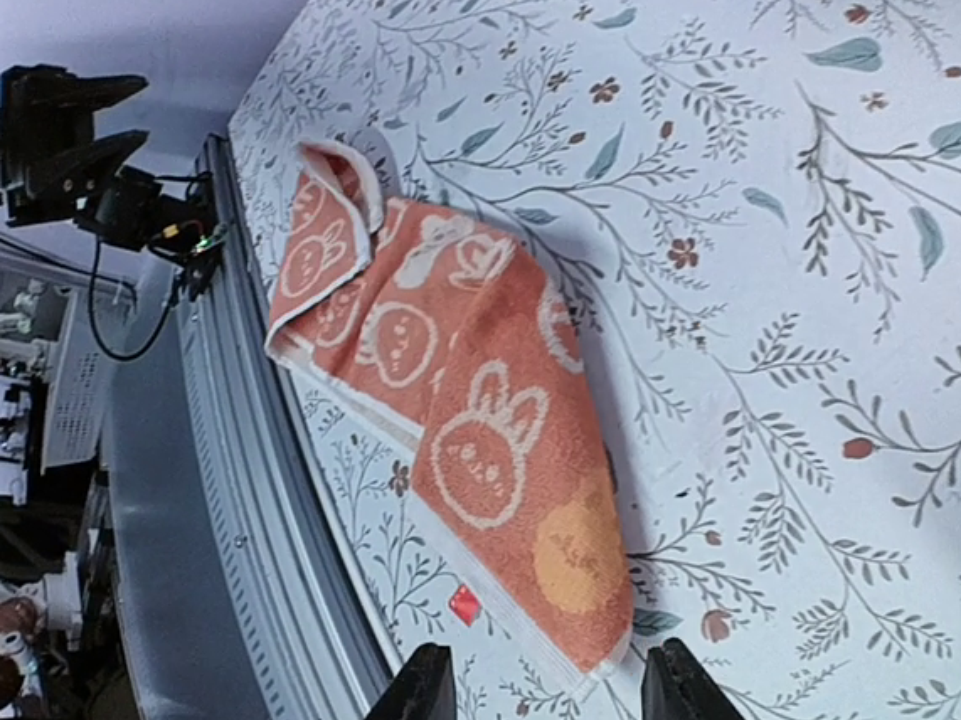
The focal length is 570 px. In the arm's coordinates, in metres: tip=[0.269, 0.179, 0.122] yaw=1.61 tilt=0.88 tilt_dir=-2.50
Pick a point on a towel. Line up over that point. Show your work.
Towel: pixel (413, 308)
Where the gripper would land: (733, 585)
Offset right in the picture ≈ -0.152 m
Offset up in the picture ≈ 0.134 m
Picture right, in the arm's axes = (cos(yaw), sin(yaw)) = (cos(1.61), sin(1.61)) = (-0.039, 0.999)
Picture up, in the arm's axes = (-sin(yaw), cos(yaw)) = (-0.999, -0.039)
Move = offset right × picture right + offset up × picture up = -0.152 × (-0.039, 0.999) + 0.134 × (-0.999, -0.039) = (-0.128, -0.157) m
Target = tip + move = (0.269, 0.179) + (-0.128, -0.157) = (0.141, 0.022) m
Length of the move = √((-0.128)² + (-0.157)²) = 0.203 m
Lined up to begin with (within 0.02 m)? 0.203 ≥ 0.02, so no
